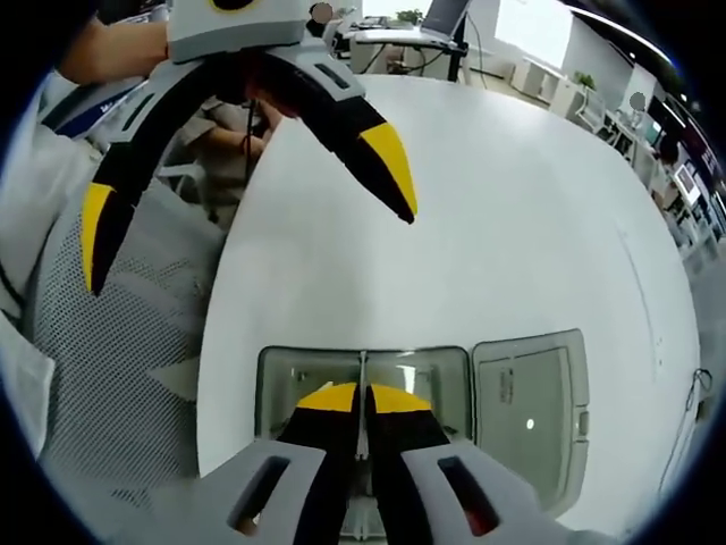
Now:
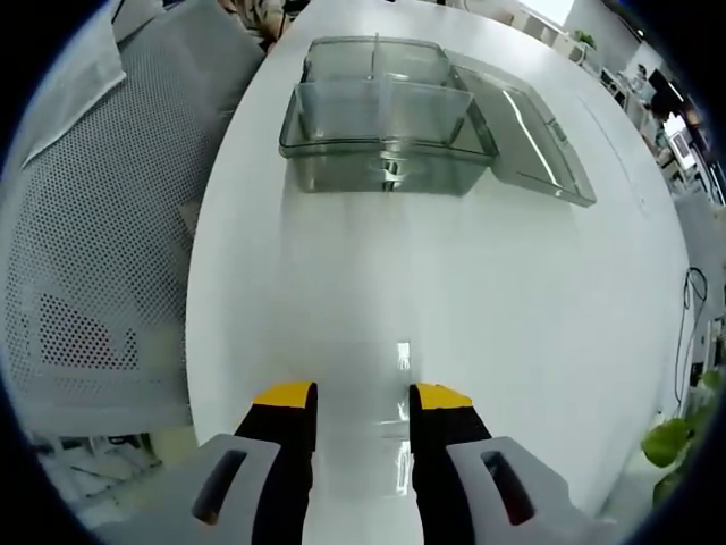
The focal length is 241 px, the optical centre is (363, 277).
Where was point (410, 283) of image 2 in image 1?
out of view
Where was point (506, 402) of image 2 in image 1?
out of view
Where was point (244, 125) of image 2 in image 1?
[212, 432]
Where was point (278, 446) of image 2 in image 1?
on the gripper
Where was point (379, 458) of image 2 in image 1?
out of view
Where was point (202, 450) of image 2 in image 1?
on the gripper
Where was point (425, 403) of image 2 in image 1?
on the gripper
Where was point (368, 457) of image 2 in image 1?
out of view
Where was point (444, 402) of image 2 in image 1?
on the gripper
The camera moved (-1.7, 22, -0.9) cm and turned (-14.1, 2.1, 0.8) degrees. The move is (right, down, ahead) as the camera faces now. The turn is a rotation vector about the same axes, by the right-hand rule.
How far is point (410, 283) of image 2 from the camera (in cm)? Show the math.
In image 1: out of view, so can't triangulate
Depth: about 13.2 cm
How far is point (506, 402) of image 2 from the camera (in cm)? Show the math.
In image 1: out of view, so can't triangulate
Depth: about 11.6 cm
